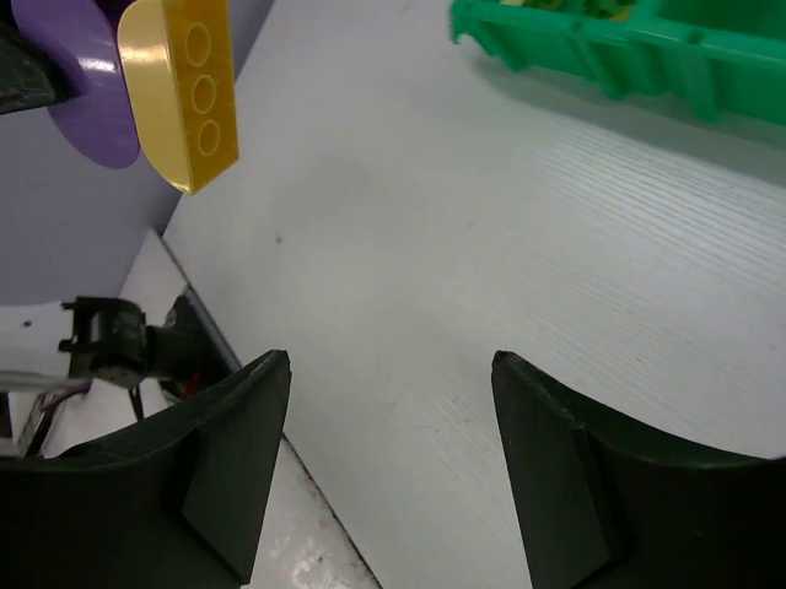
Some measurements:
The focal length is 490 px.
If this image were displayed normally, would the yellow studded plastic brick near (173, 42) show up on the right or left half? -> Left
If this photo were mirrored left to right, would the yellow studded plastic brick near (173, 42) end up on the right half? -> Yes
